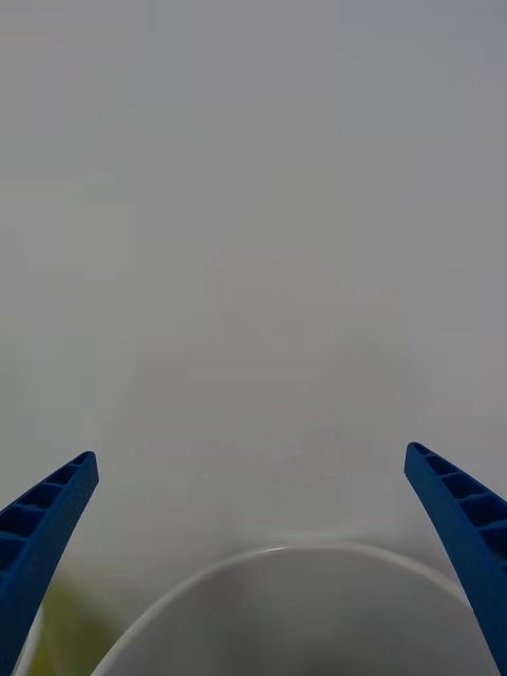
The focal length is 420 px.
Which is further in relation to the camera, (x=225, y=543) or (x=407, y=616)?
(x=225, y=543)

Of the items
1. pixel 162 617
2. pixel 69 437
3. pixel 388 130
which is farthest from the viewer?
pixel 69 437

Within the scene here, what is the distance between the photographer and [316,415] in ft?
0.735

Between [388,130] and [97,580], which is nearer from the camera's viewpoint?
[388,130]

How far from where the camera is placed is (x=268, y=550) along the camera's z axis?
242 millimetres

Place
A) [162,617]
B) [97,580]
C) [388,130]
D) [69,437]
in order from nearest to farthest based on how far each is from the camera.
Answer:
[388,130], [162,617], [69,437], [97,580]

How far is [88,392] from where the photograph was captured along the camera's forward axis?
242 mm

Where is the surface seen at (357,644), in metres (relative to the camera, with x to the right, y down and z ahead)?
(0.060, 0.174, 0.233)

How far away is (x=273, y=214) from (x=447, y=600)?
0.687 ft

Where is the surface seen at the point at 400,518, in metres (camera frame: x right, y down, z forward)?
(0.084, 0.101, 0.232)

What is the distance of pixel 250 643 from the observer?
243 millimetres

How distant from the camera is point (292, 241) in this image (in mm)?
213

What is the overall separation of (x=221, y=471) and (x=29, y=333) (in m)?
0.139

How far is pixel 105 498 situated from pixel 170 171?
20.0 cm

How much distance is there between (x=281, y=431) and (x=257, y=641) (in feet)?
0.429

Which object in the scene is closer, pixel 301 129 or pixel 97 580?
pixel 301 129

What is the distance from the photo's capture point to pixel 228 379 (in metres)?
0.228

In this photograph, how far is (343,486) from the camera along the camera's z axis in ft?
0.760

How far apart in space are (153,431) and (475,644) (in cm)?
19.2

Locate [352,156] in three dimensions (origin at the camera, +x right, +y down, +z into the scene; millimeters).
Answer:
(49, -90, 203)

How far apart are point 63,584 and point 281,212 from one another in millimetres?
290

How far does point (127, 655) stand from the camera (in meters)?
0.204

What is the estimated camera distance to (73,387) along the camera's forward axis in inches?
9.57
